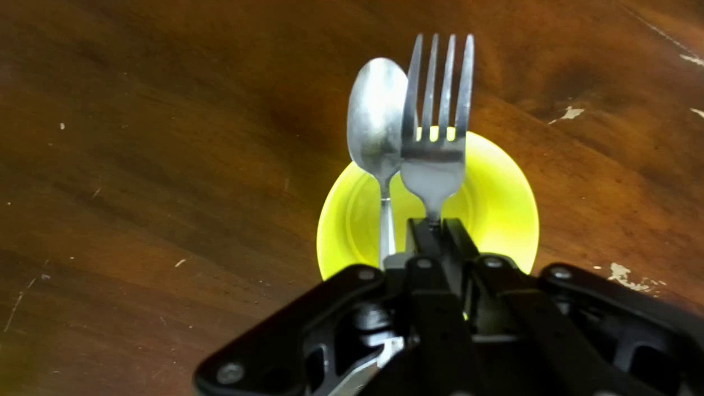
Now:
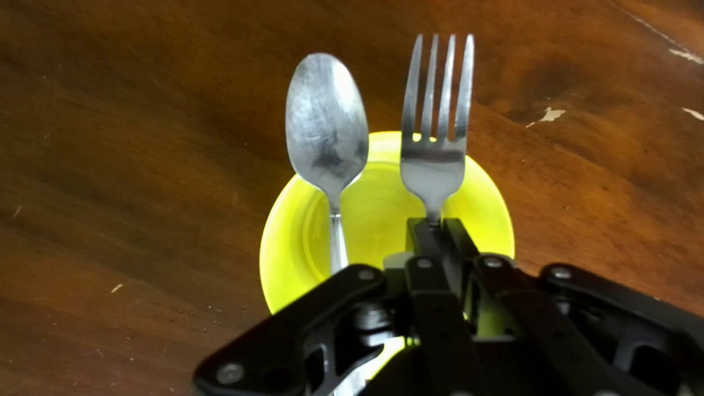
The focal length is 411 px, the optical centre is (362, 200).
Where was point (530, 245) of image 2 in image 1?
[549, 232]
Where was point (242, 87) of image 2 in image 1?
[296, 84]
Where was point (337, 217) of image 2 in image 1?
[388, 201]
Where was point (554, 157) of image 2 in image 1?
[573, 152]
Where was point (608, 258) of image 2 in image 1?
[619, 245]
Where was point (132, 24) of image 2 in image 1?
[202, 27]
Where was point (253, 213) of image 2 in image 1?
[302, 198]
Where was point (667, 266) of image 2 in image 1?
[672, 253]
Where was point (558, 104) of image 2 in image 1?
[578, 104]
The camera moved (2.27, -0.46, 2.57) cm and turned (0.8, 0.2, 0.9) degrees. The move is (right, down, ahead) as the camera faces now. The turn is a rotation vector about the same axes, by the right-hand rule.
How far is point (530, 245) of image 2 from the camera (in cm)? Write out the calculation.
Match in image 1: (549, 232)
Lens distortion: small
With the camera's turn undone = (549, 232) rotated by (-0.8, -0.2, -0.9) degrees = (548, 235)
Shift in x = 548 - 530 = 18 px
Pixels from centre = 548 - 362 = 186 px
Depth = (focal length * move right - pixels from centre * move ahead) / shift = (411 * 2.27 - 186 * 2.57) / 18 = (932.97 - 478.02) / 18 = 454.95 / 18 = 25.3 cm
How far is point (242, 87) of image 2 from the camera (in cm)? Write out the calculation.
Match in image 1: (296, 84)
Lens distortion: small
With the camera's turn undone = (296, 84) rotated by (-0.8, -0.2, -0.9) degrees = (293, 91)
Shift in x = 293 - 242 = 51 px
Pixels from centre = 293 - 362 = -69 px
Depth = (focal length * move right - pixels from centre * move ahead) / shift = (411 * 2.27 - (-69) * 2.57) / 51 = (932.97 - (-177.33)) / 51 = 1110.3 / 51 = 21.8 cm
